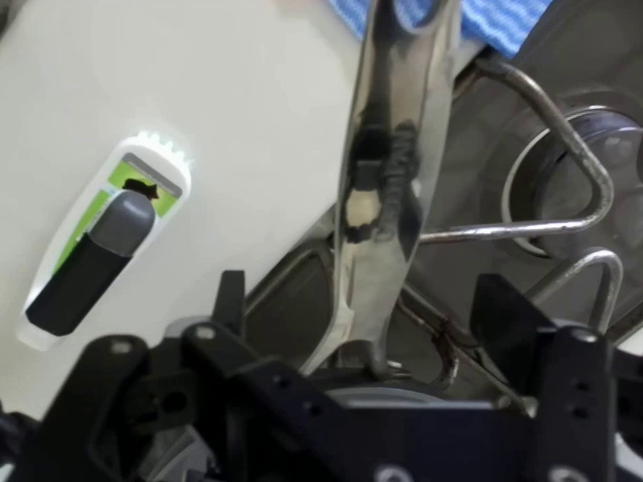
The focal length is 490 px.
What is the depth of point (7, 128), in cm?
22.9
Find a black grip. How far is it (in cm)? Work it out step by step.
Position in the image: (90, 268)
Endpoints: (56, 272), (96, 302)
Size in pixels = sqrt((96 - 56)^2 + (302 - 272)^2) = 50 px
Actual size: about 2.0 cm
Distance from the camera = focal length * actual size / size in pixels = 490 * 2.0 / 50 = 19.6 cm
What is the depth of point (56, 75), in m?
0.221
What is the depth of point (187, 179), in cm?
21.8
